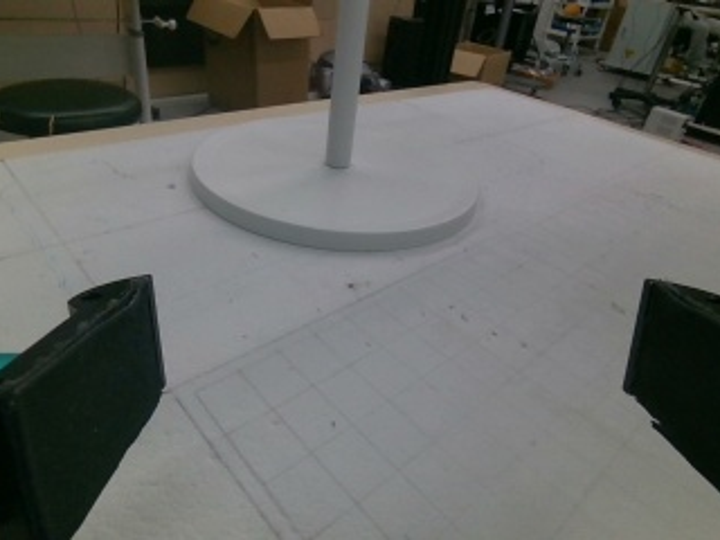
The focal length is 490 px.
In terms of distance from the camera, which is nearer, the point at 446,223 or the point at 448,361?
the point at 448,361

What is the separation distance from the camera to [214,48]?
2.27 meters

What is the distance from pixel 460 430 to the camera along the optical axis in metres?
0.19

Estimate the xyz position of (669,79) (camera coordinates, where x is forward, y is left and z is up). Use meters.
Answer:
(3.354, -2.095, 1.290)

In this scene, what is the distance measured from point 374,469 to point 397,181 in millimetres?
233

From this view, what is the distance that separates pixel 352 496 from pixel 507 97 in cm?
68.4

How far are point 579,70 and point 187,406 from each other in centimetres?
445.3

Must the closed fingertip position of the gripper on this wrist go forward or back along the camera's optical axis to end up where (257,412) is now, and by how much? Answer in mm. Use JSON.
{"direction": "forward", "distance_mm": 68}

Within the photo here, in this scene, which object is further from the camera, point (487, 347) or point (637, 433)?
point (487, 347)

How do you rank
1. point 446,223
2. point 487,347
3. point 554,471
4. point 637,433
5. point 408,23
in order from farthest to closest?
point 408,23
point 446,223
point 487,347
point 637,433
point 554,471

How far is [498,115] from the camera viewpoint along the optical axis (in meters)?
0.61

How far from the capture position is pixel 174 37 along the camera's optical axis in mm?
2306

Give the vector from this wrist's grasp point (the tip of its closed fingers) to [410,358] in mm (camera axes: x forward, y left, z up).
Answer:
(105, -16, -32)

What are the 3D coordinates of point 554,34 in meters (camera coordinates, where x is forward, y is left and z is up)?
(3.809, -1.503, 1.821)

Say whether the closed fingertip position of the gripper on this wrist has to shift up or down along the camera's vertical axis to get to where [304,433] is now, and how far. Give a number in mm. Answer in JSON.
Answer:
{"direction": "down", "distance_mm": 52}

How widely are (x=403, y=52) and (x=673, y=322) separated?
2.75 meters

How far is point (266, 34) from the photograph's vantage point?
1985mm

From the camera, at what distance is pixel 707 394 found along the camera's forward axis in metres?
0.08

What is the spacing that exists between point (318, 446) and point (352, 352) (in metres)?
0.05

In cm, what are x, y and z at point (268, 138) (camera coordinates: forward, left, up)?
(40.1, 7.6, 10.9)

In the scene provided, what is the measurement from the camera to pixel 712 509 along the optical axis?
175mm

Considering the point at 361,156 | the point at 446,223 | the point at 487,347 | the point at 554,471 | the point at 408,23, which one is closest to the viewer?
the point at 554,471

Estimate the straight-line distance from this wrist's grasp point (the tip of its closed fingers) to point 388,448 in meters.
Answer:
0.09

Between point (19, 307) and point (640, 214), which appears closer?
point (19, 307)

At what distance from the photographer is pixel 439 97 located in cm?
65.7

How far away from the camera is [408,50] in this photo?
254.6 cm

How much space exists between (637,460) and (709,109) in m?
3.66
